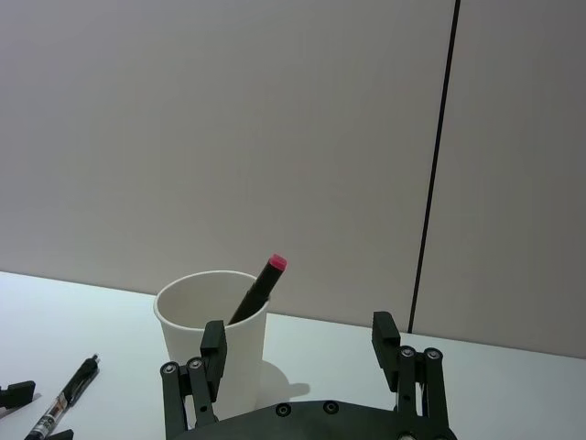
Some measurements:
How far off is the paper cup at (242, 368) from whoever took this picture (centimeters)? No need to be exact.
Its depth is about 26 cm.

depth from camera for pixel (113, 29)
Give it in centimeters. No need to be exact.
Depth: 37 cm.

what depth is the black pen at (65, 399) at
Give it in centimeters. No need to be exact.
Maybe 32 cm.

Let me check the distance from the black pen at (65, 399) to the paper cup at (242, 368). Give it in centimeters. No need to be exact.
They're about 18 cm apart.

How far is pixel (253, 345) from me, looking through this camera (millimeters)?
It's roughly 267 mm from the lens.

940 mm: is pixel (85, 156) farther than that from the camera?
no

